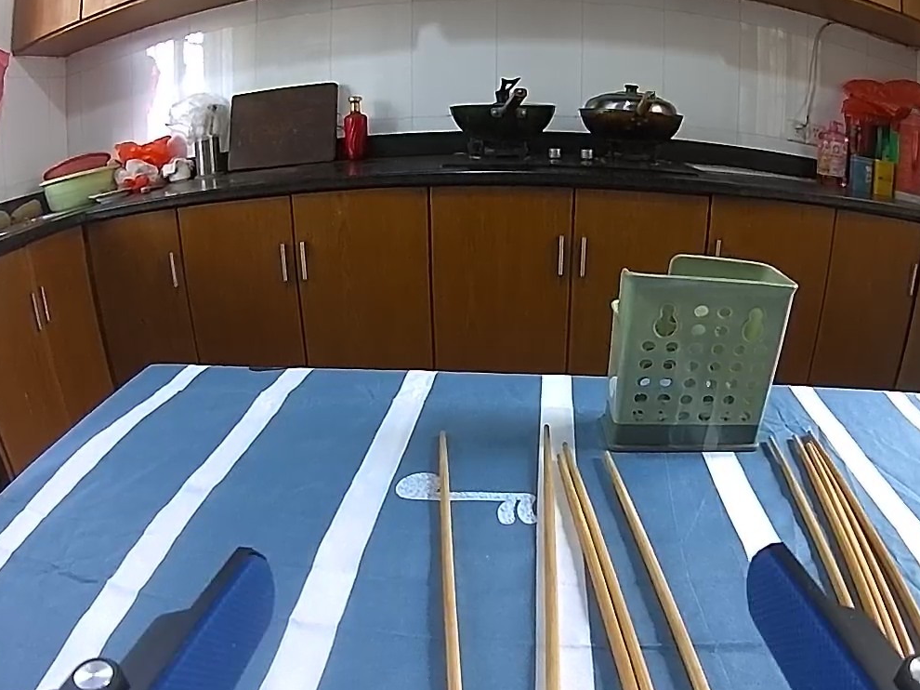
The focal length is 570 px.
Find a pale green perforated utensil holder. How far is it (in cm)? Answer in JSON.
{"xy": [699, 331], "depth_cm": 40.6}
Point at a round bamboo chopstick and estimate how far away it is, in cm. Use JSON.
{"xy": [585, 541], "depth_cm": 34.6}
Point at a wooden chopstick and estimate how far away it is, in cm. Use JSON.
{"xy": [626, 503], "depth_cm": 38.1}
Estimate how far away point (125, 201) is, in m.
1.50
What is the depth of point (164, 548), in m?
0.32
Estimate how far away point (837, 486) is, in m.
0.40
